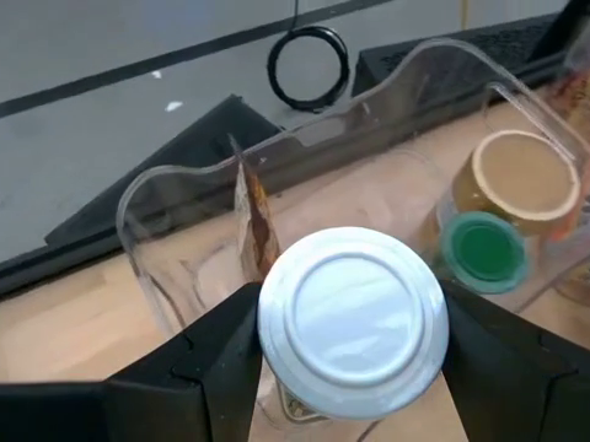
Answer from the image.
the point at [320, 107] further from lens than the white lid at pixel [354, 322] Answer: Yes
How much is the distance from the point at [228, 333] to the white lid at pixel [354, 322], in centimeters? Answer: Roughly 3.0 cm in a straight line.
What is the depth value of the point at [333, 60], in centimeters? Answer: Around 146.6 cm.
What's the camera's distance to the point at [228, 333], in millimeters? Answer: 75 mm, roughly.
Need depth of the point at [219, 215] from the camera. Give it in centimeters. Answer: That's 31.9 cm.
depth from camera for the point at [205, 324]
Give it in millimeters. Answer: Around 79 mm.
